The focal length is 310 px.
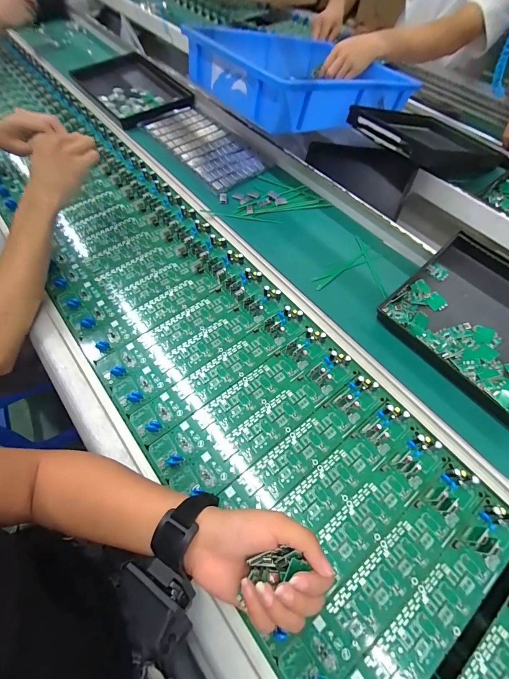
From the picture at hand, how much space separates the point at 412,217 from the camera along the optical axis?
2.403 feet

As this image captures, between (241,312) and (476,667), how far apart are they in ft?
1.48

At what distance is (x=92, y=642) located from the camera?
424mm

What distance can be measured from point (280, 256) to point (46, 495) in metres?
0.44

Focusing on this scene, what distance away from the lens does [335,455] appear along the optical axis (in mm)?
372

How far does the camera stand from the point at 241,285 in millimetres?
486

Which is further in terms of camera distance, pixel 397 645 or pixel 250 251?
pixel 250 251

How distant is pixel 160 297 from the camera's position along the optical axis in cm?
48.3

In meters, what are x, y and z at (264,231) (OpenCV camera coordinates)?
(0.018, -0.194, 0.550)

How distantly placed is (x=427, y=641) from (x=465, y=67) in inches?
47.73

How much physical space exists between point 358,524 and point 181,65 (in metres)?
1.35

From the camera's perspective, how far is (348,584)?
31.1cm

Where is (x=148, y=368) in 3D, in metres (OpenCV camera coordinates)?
(-0.147, 0.040, 0.427)

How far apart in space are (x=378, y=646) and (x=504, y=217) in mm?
621

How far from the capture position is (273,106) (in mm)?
506

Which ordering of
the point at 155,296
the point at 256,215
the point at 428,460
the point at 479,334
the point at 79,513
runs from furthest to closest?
the point at 256,215 > the point at 155,296 > the point at 479,334 > the point at 428,460 > the point at 79,513

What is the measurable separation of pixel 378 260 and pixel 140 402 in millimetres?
434

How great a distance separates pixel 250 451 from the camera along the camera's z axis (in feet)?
1.23

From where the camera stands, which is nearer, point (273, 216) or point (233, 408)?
point (233, 408)

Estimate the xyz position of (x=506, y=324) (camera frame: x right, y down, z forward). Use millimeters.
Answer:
(335, -20, 409)

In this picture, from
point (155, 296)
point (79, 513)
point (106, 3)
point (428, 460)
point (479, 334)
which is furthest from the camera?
point (106, 3)

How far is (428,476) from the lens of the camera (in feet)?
1.19
